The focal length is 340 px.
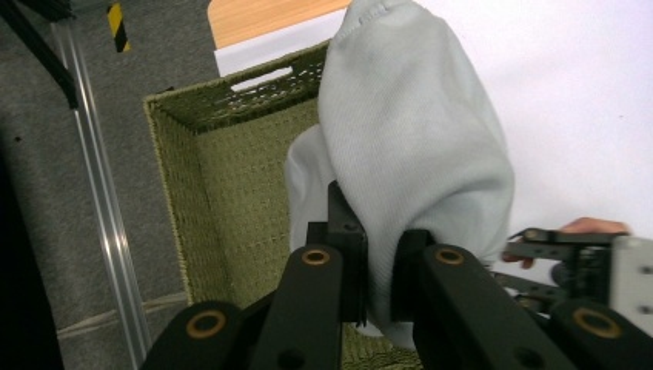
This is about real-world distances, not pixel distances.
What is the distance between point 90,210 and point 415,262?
1.413 metres

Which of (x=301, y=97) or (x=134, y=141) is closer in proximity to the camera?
(x=301, y=97)

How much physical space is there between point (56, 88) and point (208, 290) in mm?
1307

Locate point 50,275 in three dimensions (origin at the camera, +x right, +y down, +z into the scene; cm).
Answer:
(-99.3, 32.2, 118.9)

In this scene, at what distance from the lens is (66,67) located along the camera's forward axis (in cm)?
122.3

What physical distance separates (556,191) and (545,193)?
1.4cm

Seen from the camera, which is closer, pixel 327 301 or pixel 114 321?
pixel 327 301

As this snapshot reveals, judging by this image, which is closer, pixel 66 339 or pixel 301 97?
pixel 301 97

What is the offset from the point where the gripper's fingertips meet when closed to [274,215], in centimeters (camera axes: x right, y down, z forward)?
(-8.1, 3.4, 34.9)

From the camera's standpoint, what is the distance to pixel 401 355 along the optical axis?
0.405 metres

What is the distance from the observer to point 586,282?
0.243 meters

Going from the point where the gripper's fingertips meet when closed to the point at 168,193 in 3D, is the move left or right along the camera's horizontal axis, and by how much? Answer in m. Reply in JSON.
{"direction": "left", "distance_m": 0.180}

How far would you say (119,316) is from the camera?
1.148 meters

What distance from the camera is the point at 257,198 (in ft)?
1.530

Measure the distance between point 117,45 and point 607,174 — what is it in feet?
4.836

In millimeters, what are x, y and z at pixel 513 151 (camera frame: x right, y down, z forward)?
(255, -46, 454)

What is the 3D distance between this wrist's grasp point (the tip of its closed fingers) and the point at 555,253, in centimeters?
24.8

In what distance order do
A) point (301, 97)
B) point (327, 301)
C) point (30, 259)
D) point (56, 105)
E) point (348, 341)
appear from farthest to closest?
1. point (56, 105)
2. point (30, 259)
3. point (301, 97)
4. point (348, 341)
5. point (327, 301)

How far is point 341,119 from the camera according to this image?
106 mm

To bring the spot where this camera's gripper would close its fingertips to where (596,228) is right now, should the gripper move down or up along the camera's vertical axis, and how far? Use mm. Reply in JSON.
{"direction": "down", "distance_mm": 25}

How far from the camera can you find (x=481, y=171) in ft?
0.299

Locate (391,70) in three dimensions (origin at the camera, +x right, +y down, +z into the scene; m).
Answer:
(0.022, -0.039, 0.113)

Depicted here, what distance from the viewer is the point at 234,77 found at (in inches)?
15.08

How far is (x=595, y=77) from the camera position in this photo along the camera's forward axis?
45.3cm

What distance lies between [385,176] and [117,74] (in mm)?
1426

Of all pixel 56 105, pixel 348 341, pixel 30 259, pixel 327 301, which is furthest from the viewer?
pixel 56 105

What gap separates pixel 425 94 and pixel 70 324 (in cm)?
150.7
